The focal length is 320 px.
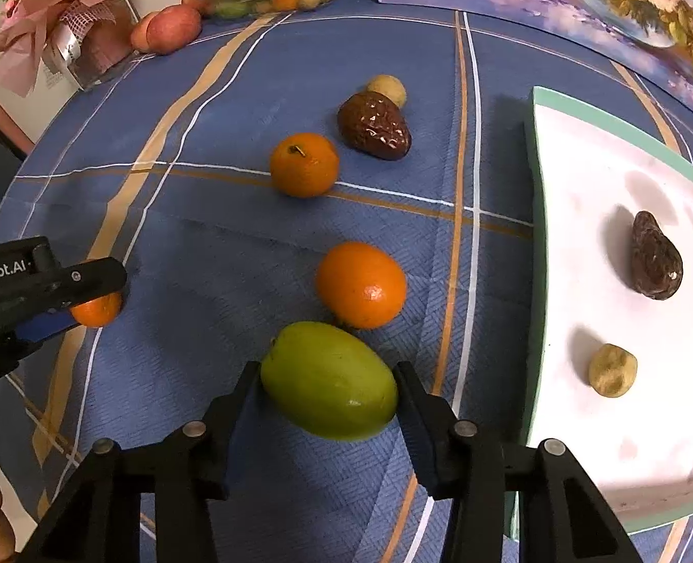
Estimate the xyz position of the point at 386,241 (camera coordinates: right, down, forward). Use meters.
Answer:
(0.019, -0.019, 0.147)

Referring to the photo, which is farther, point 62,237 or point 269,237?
point 62,237

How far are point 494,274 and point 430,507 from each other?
107mm

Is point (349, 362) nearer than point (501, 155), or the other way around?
point (349, 362)

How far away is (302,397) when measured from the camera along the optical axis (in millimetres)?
95

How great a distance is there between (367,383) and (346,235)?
0.254 feet

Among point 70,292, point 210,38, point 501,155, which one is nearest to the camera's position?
point 70,292

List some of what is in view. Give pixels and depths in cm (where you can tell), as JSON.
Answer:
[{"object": "pink-wrapped gift", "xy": [66, 33]}, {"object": "green fruit", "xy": [328, 386], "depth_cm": 9.5}, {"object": "white tray", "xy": [584, 182], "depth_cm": 14.4}, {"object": "dark brown fruit", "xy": [374, 126], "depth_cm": 14.8}, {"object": "small tan fruit", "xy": [387, 89], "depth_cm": 16.4}, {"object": "clear box", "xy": [265, 2]}]

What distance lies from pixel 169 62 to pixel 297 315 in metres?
0.364

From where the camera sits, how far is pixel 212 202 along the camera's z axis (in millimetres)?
169

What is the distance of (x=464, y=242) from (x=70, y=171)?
0.370 metres

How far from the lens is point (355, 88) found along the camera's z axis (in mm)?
190

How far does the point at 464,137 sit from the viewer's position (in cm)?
16.5

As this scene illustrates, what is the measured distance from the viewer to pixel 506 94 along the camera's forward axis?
17.5cm

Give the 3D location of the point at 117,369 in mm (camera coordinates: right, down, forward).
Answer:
(-129, 50, 139)

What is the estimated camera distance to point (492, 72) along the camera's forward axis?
0.605 feet

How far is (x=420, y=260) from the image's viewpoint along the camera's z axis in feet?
0.465

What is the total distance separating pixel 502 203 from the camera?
0.484ft
